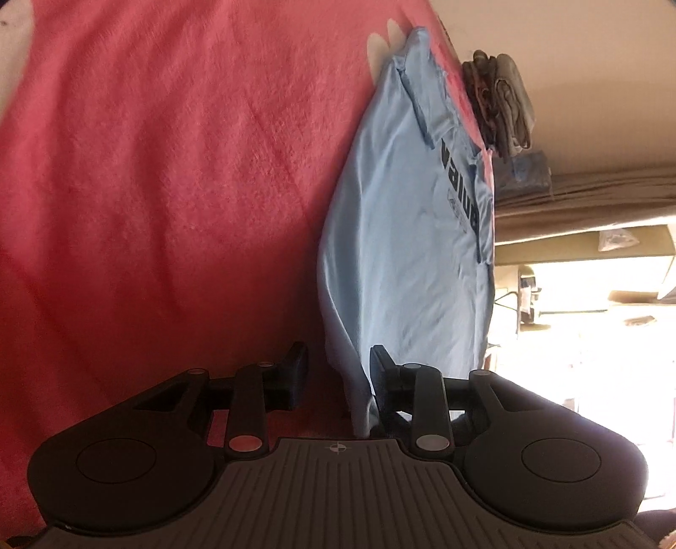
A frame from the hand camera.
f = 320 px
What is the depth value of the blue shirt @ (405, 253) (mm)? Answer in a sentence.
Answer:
The blue shirt @ (405, 253) lies at roughly 278 millimetres from the camera.
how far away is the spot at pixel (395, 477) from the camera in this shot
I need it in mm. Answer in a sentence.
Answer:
The estimated depth of the spot at pixel (395, 477) from the camera is 52 millimetres.
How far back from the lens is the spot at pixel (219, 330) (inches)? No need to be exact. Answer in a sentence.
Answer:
The spot at pixel (219, 330) sits 5 inches from the camera.
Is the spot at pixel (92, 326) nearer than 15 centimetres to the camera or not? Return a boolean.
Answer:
true
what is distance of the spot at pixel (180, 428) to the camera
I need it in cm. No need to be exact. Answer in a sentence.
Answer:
The camera is separated from the spot at pixel (180, 428) by 6 centimetres.
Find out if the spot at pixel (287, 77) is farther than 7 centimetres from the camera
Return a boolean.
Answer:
true
